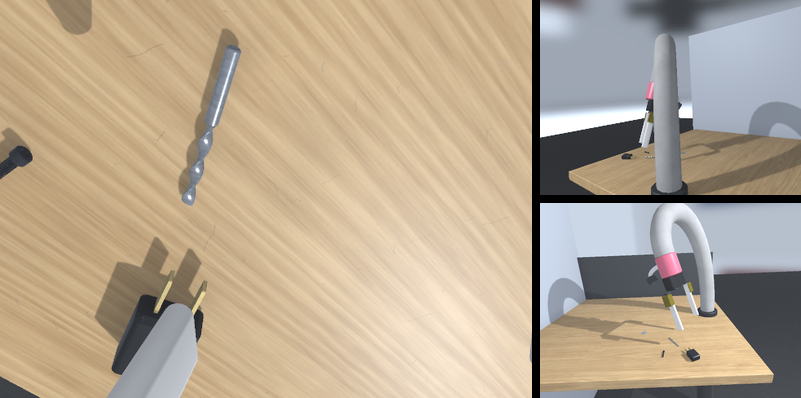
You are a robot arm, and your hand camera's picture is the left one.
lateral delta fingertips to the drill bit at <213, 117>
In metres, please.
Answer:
The off-center distance of the drill bit at <213, 117> from the gripper centerline is 0.048 metres left.
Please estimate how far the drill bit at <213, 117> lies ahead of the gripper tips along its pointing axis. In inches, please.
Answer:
Along where the gripper points, the separation between its tips and the drill bit at <213, 117> is 1.6 inches.
